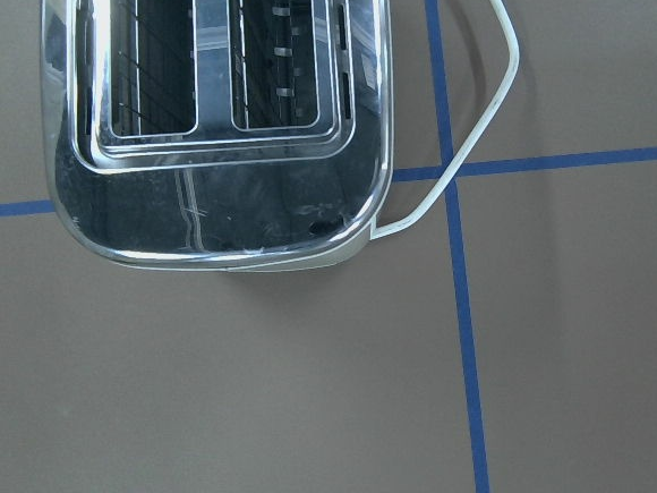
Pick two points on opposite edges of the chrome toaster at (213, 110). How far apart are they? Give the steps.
Real span ≈ 15.2 cm
Edge pixels: (42, 110), (392, 110)
Span in pixels = 392 − 42 = 350 px
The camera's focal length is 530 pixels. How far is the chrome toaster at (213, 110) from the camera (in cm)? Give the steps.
Distance from the camera = focal length × real span ÷ span in pixels = 530 × 15.2 ÷ 350 = 23.0 cm
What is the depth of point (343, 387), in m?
0.393
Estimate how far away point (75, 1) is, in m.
0.232
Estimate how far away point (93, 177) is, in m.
0.222
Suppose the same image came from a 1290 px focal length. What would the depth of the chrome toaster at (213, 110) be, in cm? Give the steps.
Distance from the camera = focal length × real span ÷ span in pixels = 1290 × 15.2 ÷ 350 = 56.0 cm
